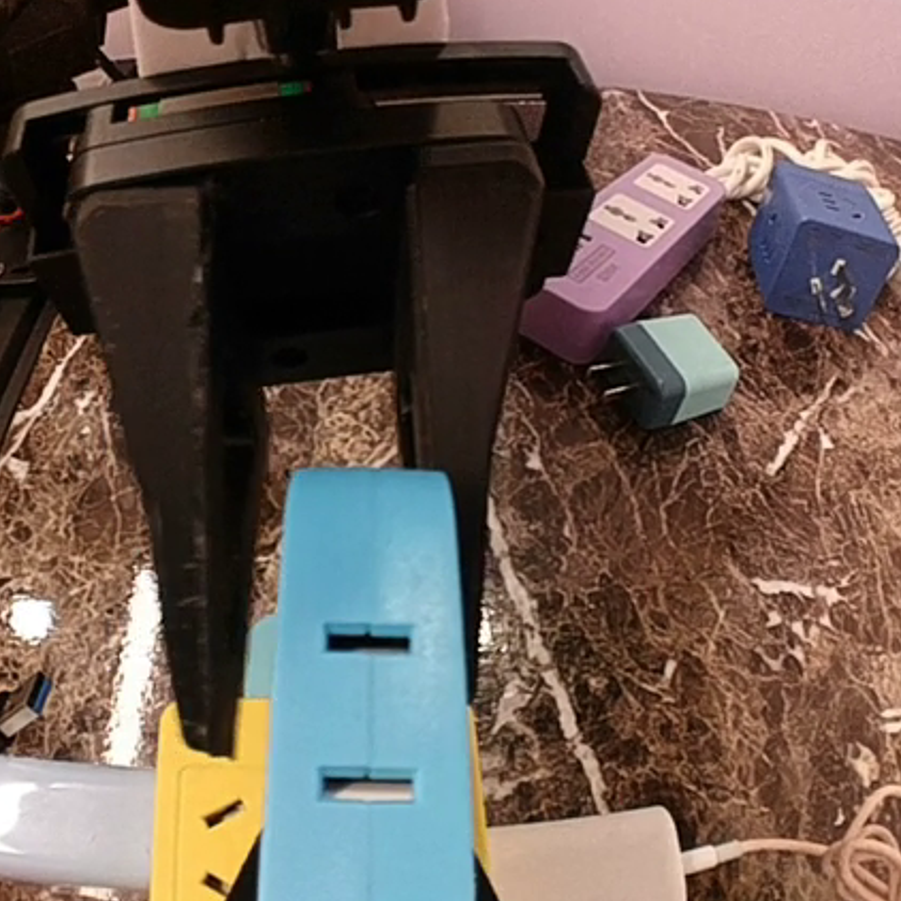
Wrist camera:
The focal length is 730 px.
<question>When shrinking the frame from the right edge only, which survives the crop longest, the teal plug at (675, 374) or the dark-blue cube plug at (823, 246)?</question>
<answer>The teal plug.</answer>
<question>Would swinging the camera right bring the dark-blue cube plug at (823, 246) closer to the middle of the image?</question>
<answer>Yes.</answer>
<question>Moving straight at a fixed speed, which of the teal plug at (675, 374) or the yellow block at (212, 799) would take the camera fewer seconds to touch?</question>
<answer>The yellow block.</answer>
<question>Would sliding the teal plug at (675, 374) a little rightward in the image bring it nearer to the yellow block at (212, 799)?</question>
<answer>No.</answer>
<question>Viewing this image upside down (turned, not mirrored), which side of the yellow block at (212, 799) is the purple power strip at (652, 218) on, left or right?</question>
<answer>Left.</answer>
<question>If the yellow block at (212, 799) and the dark-blue cube plug at (823, 246) were towed in a line straight toward the camera, would the yellow block at (212, 799) be in front?</question>
<answer>Yes.</answer>
